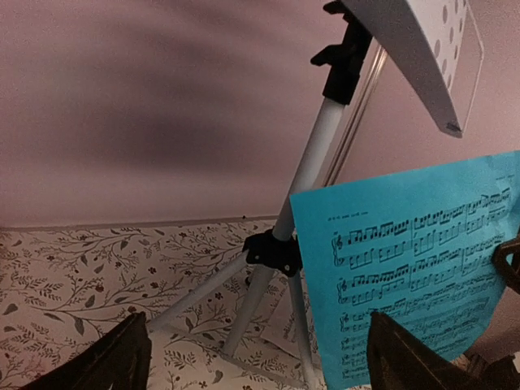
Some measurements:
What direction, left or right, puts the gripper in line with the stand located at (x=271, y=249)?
Right.
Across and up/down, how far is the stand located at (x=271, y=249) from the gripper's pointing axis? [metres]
To center the stand located at (x=271, y=249) on the tool axis, the gripper moves 0.013 metres to the right and 0.075 metres down.
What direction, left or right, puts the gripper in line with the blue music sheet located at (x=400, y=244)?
Right.
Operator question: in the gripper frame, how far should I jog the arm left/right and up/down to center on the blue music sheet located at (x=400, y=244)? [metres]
Move 0.105 metres to the right and 0.028 metres down.
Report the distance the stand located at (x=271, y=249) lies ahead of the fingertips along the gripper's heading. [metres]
It's 0.149 metres.
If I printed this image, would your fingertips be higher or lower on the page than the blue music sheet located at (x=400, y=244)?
The fingertips are lower in the image.
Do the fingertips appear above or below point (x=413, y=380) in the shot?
The fingertips appear above point (x=413, y=380) in the shot.
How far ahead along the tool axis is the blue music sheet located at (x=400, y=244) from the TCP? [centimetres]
Looks like 8.9 centimetres.
